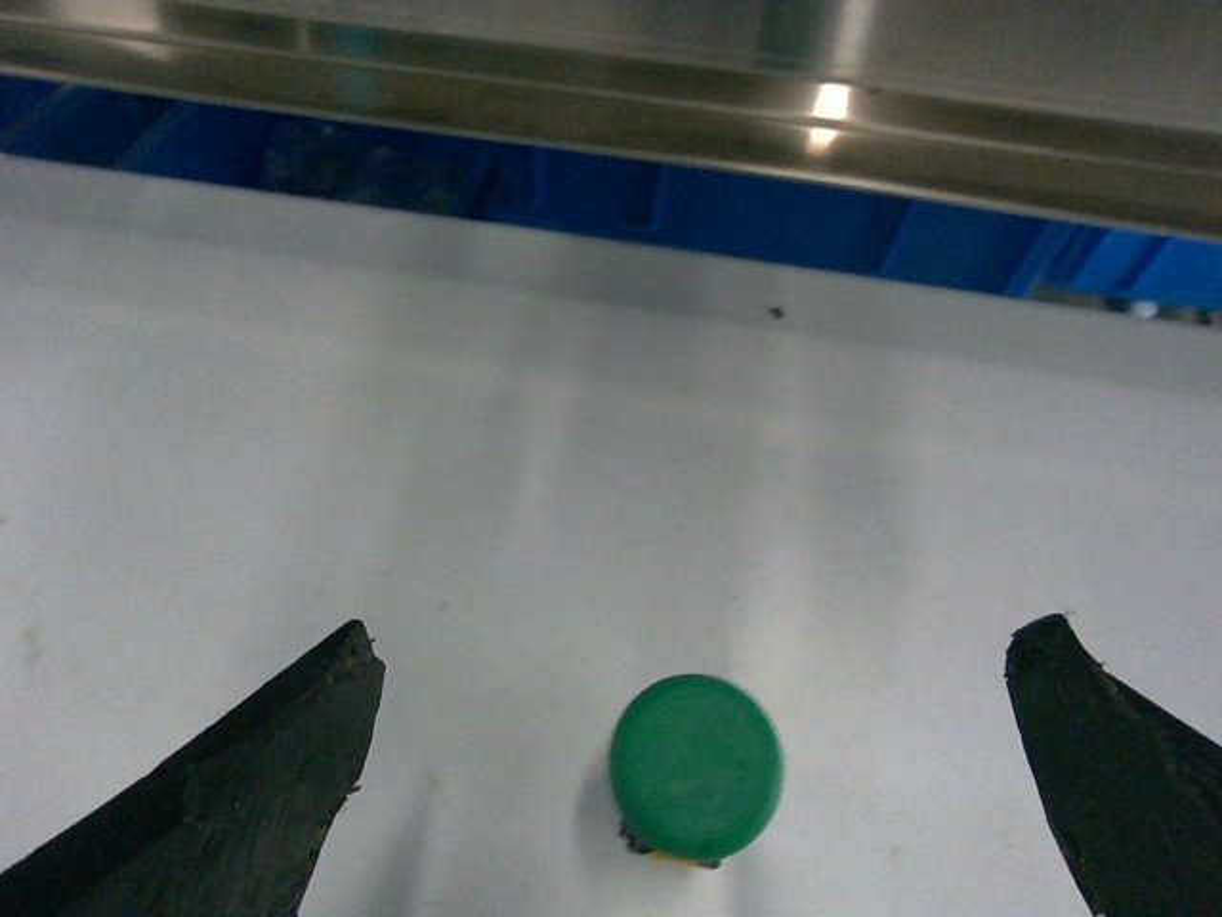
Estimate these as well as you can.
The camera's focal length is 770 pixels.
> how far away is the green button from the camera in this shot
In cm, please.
15.8
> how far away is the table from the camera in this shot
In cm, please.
28.3
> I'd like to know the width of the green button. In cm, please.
3.5
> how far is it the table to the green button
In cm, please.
15.2
